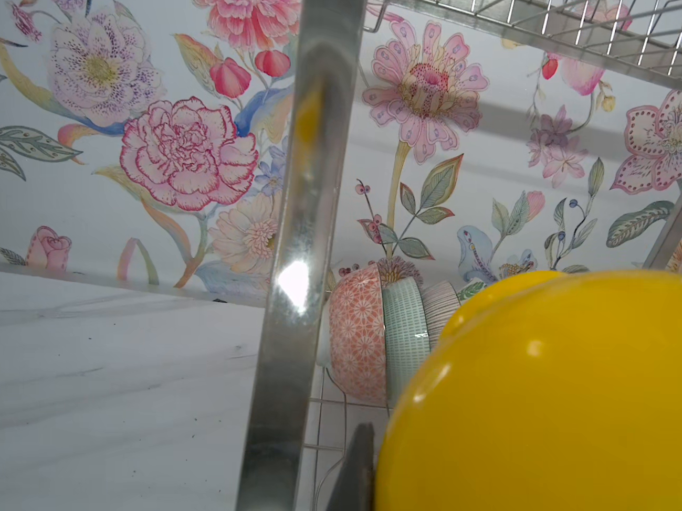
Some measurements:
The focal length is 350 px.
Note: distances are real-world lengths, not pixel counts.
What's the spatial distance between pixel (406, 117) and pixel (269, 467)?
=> I'd say 40.5 cm.
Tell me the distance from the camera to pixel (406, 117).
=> 44.0 cm.
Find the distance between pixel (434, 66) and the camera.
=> It's roughly 41.5 cm from the lens.
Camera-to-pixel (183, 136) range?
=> Looks like 45.8 cm.
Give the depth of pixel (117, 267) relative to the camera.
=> Depth: 51.9 cm.
